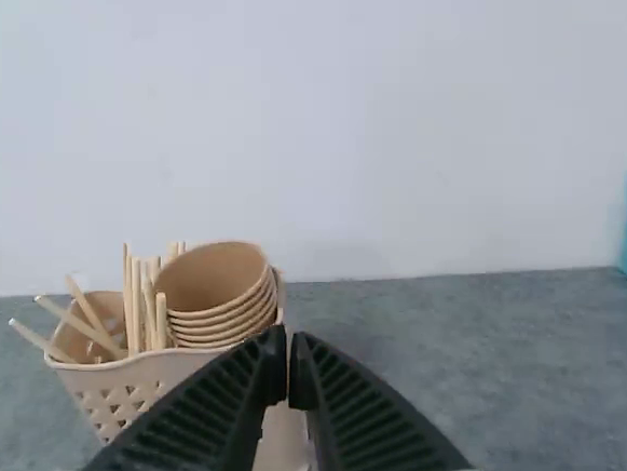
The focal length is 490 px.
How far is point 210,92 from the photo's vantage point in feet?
1.671

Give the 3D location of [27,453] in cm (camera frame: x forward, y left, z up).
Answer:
(43.2, 25.2, -19.2)

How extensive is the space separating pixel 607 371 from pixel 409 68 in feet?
1.107

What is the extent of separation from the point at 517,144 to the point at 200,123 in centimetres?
34.2

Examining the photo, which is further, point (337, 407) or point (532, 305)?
point (532, 305)

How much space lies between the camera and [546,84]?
48.5 cm

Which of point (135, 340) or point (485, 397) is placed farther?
point (485, 397)

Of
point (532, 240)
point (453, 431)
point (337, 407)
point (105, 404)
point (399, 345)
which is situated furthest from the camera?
point (532, 240)

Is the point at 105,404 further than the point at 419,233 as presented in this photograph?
No

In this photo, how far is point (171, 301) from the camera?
333mm

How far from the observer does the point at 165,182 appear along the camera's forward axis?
1.876ft

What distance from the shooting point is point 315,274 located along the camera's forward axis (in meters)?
0.634

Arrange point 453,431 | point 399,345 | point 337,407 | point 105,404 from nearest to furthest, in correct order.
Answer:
point 337,407
point 105,404
point 453,431
point 399,345

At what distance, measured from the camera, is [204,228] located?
1.982ft

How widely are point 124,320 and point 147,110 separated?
0.847ft

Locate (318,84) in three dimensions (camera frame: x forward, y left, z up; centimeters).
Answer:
(49.8, -0.6, 15.4)

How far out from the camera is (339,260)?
62.1cm

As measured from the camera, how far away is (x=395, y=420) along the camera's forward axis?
9.0 cm

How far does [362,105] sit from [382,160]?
0.067 metres

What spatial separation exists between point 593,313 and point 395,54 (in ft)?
1.078

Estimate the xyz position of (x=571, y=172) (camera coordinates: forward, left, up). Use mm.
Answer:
(535, -285, 70)

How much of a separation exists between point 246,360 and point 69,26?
1.617ft

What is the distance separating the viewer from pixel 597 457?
0.372 metres
